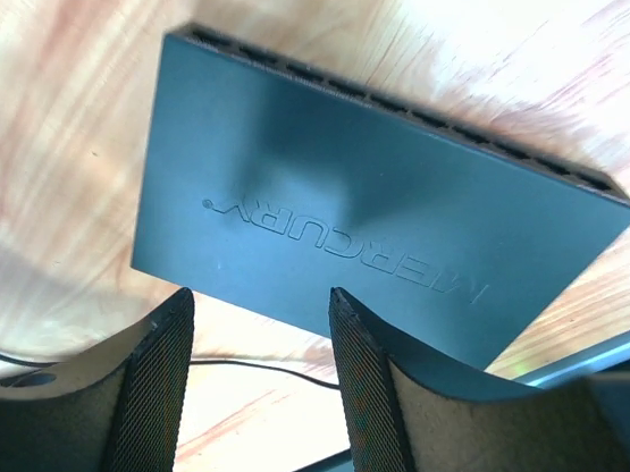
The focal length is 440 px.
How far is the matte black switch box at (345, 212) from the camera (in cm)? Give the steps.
Real span ≈ 15.6 cm
Opposite edges: (150, 140), (560, 292)
Apparent span = √((560 - 150)² + (292 - 140)²) = 437 px
Distance from the camera = focal length × real span / apparent span = 440 × 15.6 / 437 = 15.7 cm
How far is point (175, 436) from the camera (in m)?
0.120
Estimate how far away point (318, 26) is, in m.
0.146
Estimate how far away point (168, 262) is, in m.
0.185
